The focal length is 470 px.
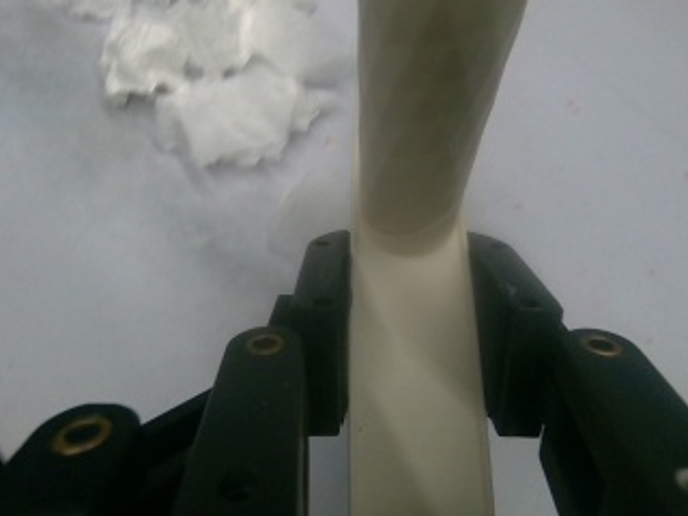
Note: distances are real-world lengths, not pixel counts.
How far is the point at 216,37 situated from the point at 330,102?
0.242ft

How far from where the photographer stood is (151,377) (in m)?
0.187

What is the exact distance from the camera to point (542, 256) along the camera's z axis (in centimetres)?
22.4

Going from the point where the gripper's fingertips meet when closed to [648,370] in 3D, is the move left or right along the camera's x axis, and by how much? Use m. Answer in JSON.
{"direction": "right", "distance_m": 0.029}

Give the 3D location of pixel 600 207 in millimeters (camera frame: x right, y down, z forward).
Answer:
(136, -27, 239)

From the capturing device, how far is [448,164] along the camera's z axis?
0.086m

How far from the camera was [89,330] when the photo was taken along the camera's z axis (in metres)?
0.193

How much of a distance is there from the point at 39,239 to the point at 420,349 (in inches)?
7.44

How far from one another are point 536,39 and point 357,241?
0.252 metres

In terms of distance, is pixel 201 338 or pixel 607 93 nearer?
pixel 201 338

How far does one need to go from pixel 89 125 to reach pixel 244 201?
3.34 inches

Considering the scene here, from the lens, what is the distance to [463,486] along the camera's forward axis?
7.5cm

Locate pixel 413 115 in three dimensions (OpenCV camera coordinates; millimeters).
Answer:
(12, -24, 77)

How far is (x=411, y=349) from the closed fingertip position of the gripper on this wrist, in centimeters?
2.7

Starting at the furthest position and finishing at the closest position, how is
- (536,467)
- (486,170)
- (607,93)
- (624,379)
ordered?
1. (607,93)
2. (486,170)
3. (536,467)
4. (624,379)

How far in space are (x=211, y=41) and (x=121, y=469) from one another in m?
0.250

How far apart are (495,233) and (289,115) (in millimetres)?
121

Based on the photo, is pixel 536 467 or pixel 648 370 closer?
pixel 648 370

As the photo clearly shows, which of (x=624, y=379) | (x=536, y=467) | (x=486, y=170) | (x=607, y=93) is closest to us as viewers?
(x=624, y=379)

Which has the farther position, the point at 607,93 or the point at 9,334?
the point at 607,93

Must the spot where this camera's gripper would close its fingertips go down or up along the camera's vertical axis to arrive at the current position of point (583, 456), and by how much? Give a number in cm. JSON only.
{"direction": "down", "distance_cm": 2.1}

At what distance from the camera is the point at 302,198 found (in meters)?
0.224

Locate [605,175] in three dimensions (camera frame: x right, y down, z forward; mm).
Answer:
(143, -45, 248)

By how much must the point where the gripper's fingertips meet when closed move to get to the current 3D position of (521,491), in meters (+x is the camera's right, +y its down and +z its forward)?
(0.057, 0.087, 0.071)

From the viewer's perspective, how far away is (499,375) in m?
0.081

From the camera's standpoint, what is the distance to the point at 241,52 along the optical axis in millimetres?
255

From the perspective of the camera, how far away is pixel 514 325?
0.076 meters
